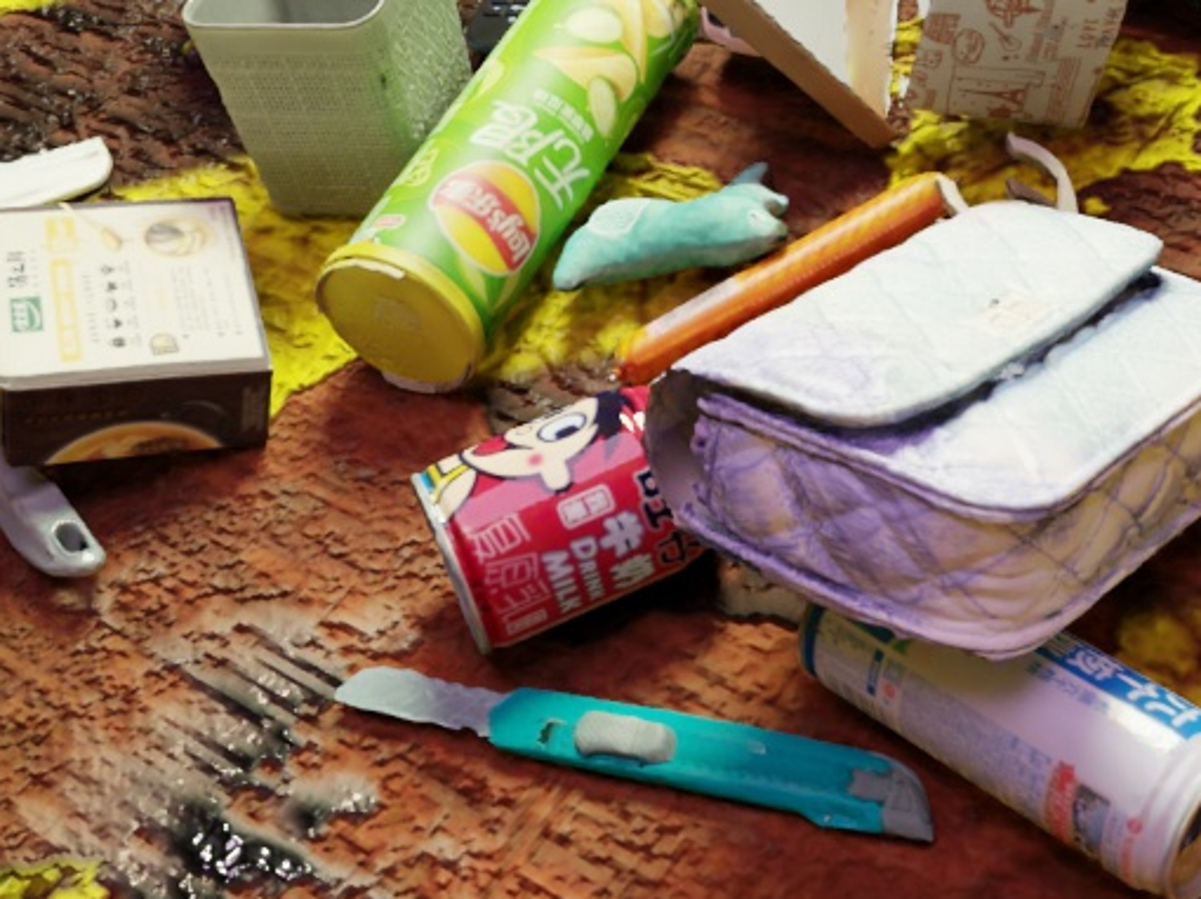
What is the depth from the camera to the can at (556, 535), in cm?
73.7
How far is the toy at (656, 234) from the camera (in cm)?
85.8
